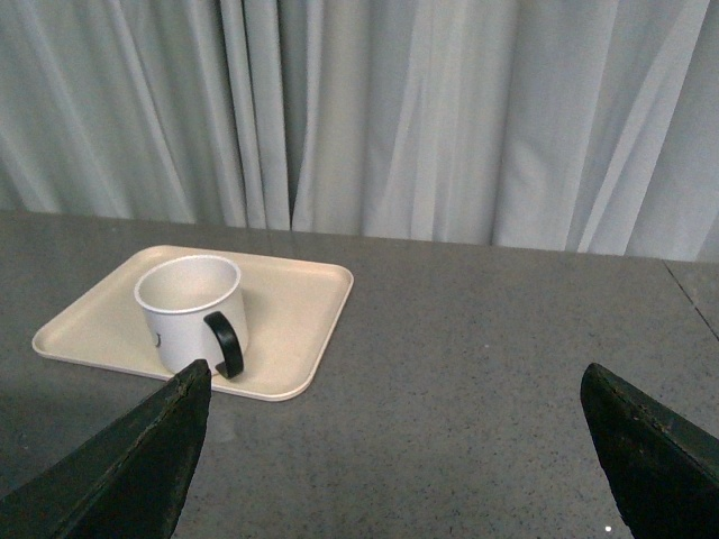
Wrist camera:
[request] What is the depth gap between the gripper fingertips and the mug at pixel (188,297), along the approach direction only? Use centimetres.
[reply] approx. 31.9cm
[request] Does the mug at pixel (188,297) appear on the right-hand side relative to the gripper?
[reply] no
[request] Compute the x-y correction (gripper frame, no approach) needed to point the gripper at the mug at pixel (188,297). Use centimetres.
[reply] left 19.0cm; down 18.6cm
